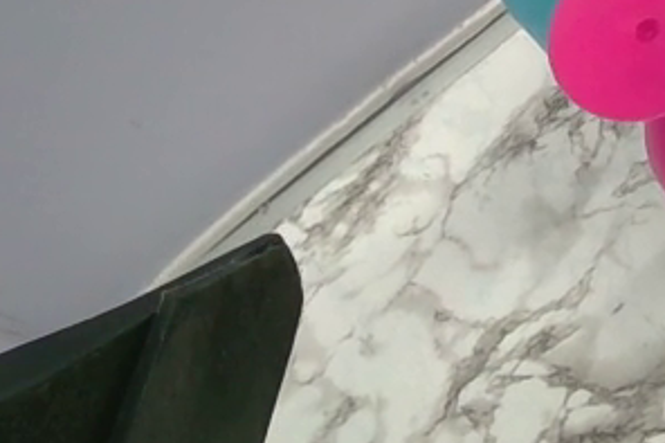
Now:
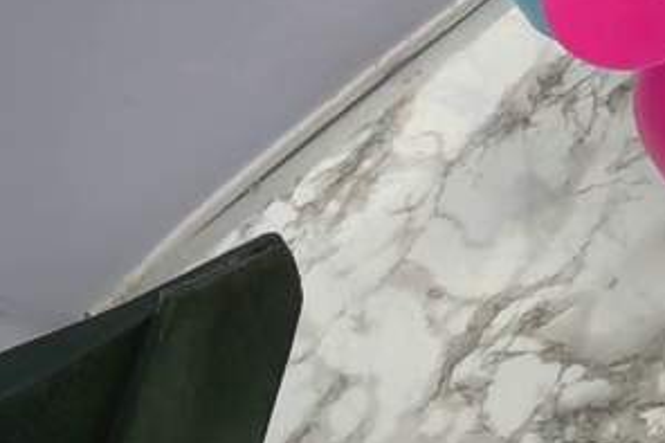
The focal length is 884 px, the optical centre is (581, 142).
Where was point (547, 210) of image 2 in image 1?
[553, 234]
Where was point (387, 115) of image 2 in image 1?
[395, 137]
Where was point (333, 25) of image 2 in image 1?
[341, 49]
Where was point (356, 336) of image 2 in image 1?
[363, 358]
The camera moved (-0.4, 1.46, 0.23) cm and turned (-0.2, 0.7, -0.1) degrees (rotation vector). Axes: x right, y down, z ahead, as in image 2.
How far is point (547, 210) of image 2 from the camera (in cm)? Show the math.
Match in image 1: (553, 234)
Lens distortion: small
With the camera's turn undone = (553, 234) rotated by (0.2, -0.7, 0.1) degrees = (542, 231)
Shift in y = 231 - 210 = 21 px
Pixels from centre = 231 - 142 = 89 px
Depth = (focal length * move down - pixels from centre * move ahead) / shift = (884 * 1.46 - 89 * 0.23) / 21 = (1290.64 - 20.47) / 21 = 1270.17 / 21 = 60.5 cm
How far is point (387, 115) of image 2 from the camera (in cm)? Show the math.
Match in image 1: (395, 137)
Lens distortion: small
With the camera's turn undone = (395, 137) rotated by (0.2, -0.7, 0.1) degrees = (384, 134)
Shift in y = 134 - 115 = 19 px
Pixels from centre = 134 - 142 = -8 px
Depth = (focal length * move down - pixels from centre * move ahead) / shift = (884 * 1.46 - (-8) * 0.23) / 19 = (1290.64 - (-1.84)) / 19 = 1292.48 / 19 = 68.0 cm
